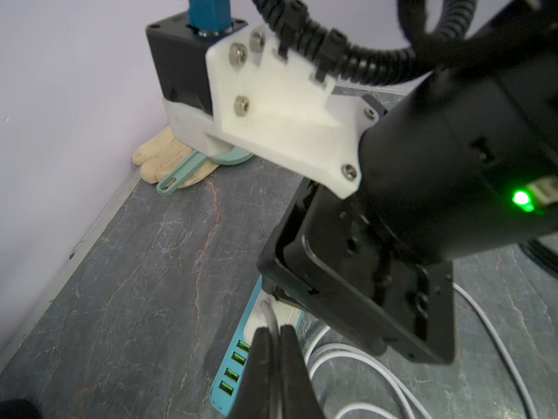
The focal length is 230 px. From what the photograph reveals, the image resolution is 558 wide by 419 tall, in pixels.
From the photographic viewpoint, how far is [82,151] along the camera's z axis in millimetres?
311

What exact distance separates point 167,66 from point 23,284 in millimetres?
381

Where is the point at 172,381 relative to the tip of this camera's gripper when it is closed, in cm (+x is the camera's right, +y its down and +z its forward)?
(-10.1, 10.9, 13.1)

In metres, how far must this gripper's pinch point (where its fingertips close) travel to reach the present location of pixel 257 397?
0.04

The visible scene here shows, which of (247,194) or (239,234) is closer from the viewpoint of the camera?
(239,234)

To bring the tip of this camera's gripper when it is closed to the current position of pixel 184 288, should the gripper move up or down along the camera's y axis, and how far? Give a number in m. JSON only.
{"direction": "down", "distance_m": 0.036}

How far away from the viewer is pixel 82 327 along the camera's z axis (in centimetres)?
26.1

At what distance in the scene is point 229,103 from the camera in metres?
0.08

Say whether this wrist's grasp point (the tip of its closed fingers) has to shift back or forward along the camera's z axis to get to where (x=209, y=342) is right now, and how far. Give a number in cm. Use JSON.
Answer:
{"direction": "forward", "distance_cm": 14.3}

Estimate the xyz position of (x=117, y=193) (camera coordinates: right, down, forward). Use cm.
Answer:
(-26.6, -2.5, 36.9)

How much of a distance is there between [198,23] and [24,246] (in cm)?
37.1

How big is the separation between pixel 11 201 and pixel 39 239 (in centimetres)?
5.7

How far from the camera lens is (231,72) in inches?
3.12

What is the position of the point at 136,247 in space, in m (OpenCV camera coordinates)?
(-0.187, 0.046, 0.298)

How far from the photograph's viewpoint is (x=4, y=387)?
0.24 m

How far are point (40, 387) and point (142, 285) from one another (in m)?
0.14

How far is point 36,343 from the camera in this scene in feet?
0.85

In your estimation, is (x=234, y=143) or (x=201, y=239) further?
(x=201, y=239)

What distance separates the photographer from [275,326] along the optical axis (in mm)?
93

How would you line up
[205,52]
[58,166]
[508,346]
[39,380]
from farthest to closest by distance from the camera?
[58,166] → [39,380] → [508,346] → [205,52]

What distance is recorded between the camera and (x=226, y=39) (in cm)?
7.6

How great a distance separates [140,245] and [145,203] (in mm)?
61

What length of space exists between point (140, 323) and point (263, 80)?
280 millimetres

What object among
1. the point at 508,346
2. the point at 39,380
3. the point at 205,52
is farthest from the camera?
the point at 39,380

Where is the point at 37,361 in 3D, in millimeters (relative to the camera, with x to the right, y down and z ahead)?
(-273, 160, 251)

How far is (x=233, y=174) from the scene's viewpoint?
1.080ft
